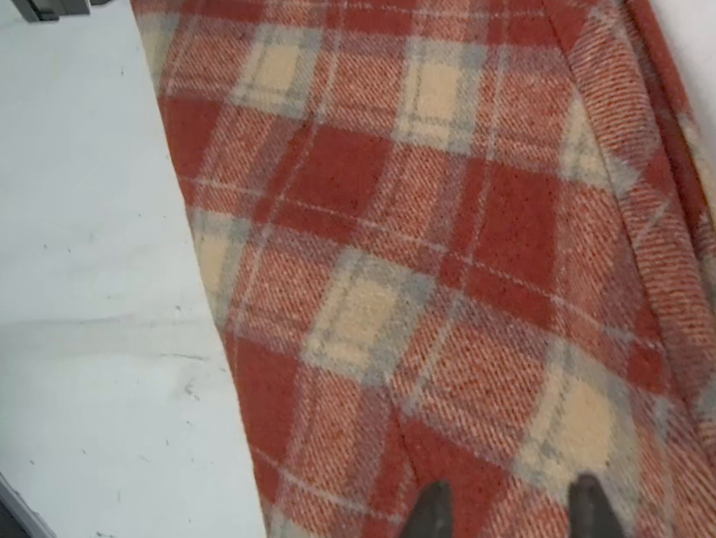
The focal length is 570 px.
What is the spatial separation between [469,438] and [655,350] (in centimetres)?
7.8

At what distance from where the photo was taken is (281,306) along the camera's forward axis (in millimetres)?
293

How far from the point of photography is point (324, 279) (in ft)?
0.911

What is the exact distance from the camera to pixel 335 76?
11.12 inches

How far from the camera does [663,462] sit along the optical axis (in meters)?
0.160

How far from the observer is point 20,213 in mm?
471

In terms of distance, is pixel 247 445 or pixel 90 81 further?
pixel 90 81

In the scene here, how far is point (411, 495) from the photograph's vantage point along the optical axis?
0.752 ft

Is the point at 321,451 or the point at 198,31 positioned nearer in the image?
the point at 321,451

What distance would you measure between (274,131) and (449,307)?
0.136 meters

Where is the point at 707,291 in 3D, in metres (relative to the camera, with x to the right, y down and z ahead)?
(0.110, 0.008, 0.162)

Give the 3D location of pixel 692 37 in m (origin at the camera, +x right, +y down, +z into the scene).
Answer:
(0.123, -0.080, 0.180)

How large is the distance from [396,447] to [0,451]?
311mm

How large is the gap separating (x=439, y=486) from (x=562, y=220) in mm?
130

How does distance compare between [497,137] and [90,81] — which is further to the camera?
[90,81]

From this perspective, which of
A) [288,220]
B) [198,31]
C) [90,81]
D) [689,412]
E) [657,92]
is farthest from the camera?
[90,81]

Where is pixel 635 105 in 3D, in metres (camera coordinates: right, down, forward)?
(0.096, -0.053, 0.178)

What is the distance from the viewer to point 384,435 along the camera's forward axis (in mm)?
245

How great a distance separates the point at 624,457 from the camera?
17.0 cm

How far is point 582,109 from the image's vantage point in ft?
0.635

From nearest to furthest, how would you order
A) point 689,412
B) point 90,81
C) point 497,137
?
point 689,412 → point 497,137 → point 90,81

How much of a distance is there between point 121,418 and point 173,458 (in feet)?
0.159

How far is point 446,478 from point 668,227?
117mm
